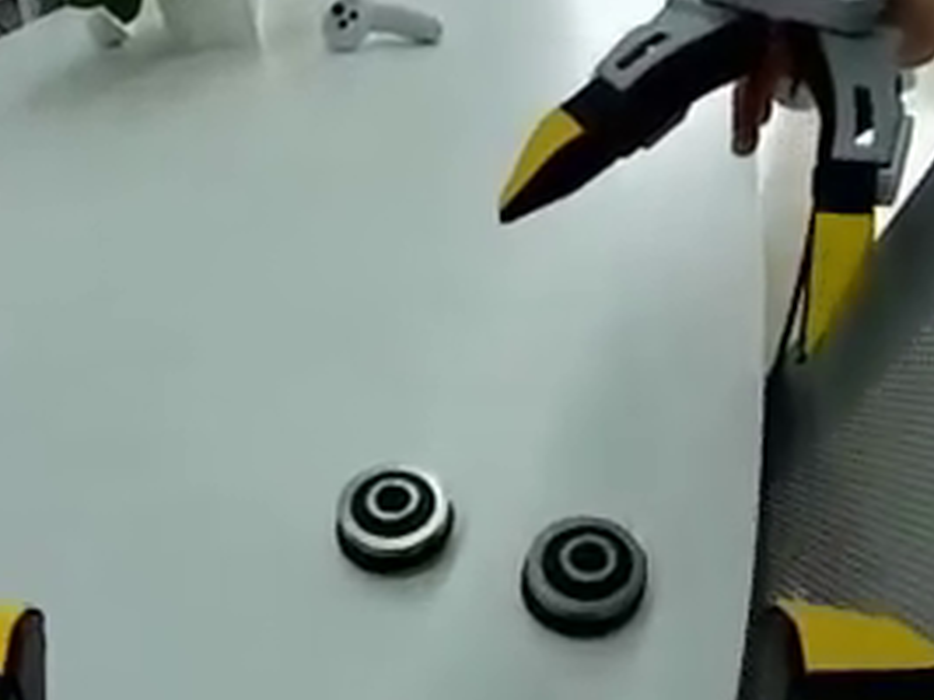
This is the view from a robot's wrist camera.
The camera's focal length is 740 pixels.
> Which is the more distant of the small metal wheel seen at 393,512 and the white controller seen at 355,15?
the white controller
> Could you tell me the width of the small metal wheel seen at 393,512?
0.042 m
